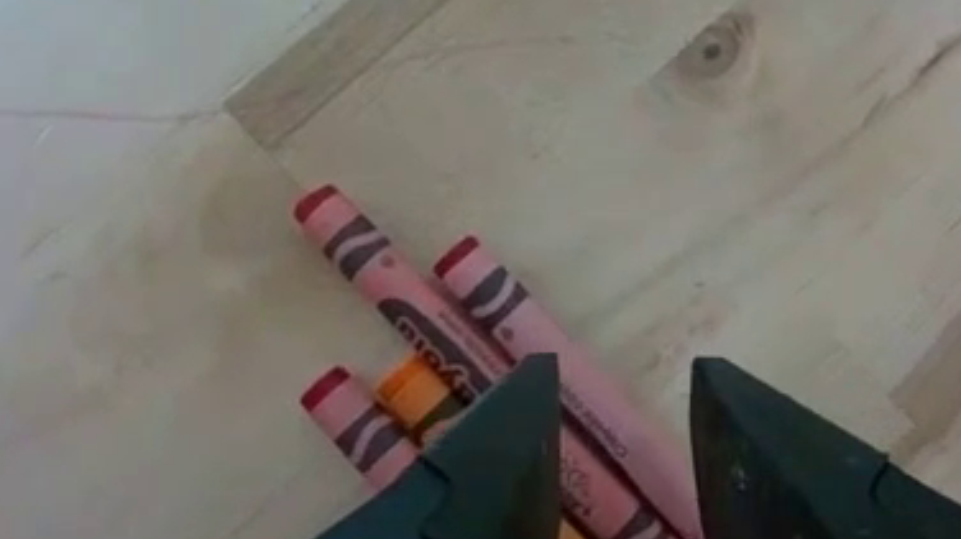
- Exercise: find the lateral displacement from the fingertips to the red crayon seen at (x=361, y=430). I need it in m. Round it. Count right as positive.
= -0.04
